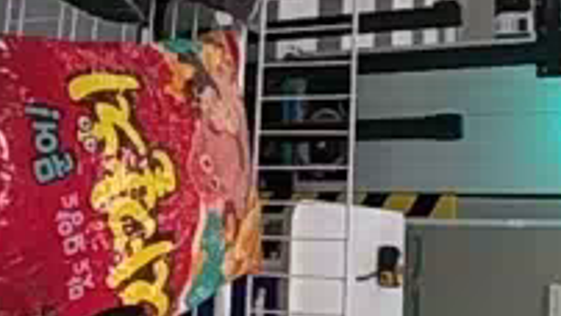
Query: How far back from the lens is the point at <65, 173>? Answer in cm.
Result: 26 cm.
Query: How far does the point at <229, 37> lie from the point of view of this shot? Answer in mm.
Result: 413 mm.
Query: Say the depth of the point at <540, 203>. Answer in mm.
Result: 1909 mm.
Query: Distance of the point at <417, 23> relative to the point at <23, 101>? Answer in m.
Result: 1.45 m.
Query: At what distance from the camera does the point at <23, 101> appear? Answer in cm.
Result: 25 cm.
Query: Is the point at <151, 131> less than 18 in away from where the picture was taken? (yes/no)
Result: Yes.
